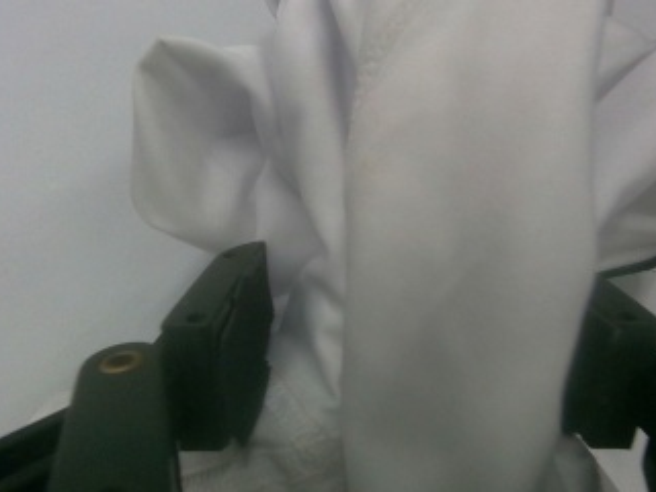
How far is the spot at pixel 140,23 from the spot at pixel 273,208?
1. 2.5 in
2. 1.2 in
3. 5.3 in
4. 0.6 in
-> 3. 5.3 in
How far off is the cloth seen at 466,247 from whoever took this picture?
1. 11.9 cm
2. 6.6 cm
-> 2. 6.6 cm
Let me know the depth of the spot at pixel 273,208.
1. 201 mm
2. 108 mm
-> 2. 108 mm
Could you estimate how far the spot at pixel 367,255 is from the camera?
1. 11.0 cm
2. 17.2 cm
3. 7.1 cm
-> 3. 7.1 cm
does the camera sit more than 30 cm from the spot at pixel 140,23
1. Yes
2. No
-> 2. No
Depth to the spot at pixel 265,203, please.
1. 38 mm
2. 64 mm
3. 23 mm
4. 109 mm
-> 4. 109 mm
